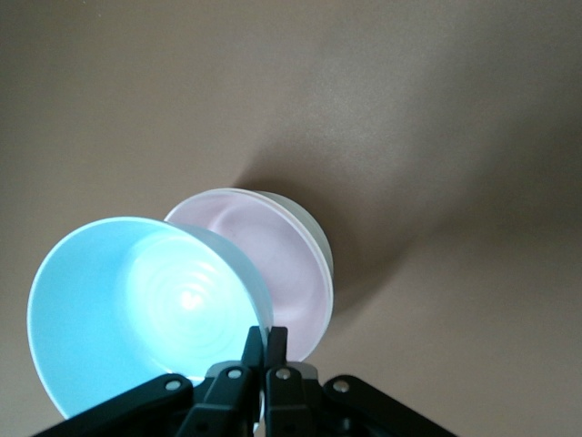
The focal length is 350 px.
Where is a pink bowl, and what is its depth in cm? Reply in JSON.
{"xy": [272, 247], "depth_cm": 24.1}
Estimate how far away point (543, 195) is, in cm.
18.7
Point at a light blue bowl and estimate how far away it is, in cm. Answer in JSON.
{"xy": [136, 299], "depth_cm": 18.9}
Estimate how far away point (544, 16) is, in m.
0.17
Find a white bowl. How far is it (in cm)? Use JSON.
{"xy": [316, 232], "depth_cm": 22.6}
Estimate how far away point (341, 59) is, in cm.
20.7
